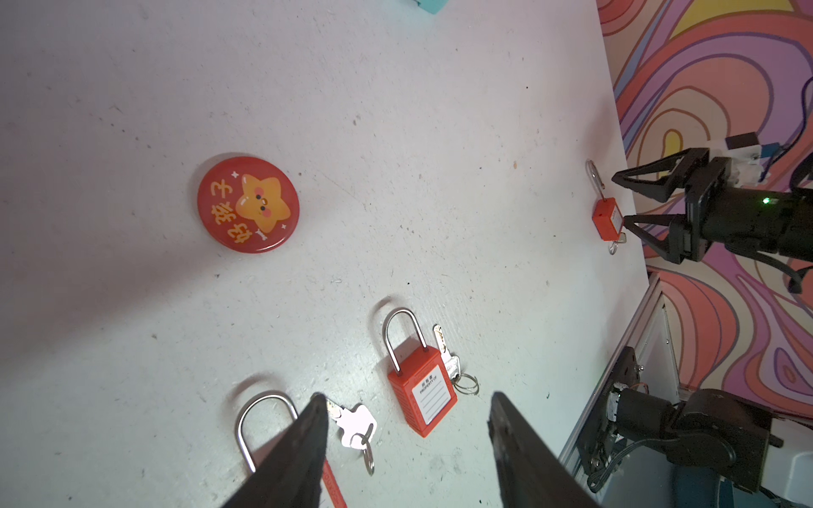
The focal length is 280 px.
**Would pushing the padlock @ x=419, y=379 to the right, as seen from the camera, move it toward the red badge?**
no

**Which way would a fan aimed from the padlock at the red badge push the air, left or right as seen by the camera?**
left

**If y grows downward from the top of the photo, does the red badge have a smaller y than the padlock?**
yes

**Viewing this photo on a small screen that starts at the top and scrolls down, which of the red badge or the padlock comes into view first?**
the red badge

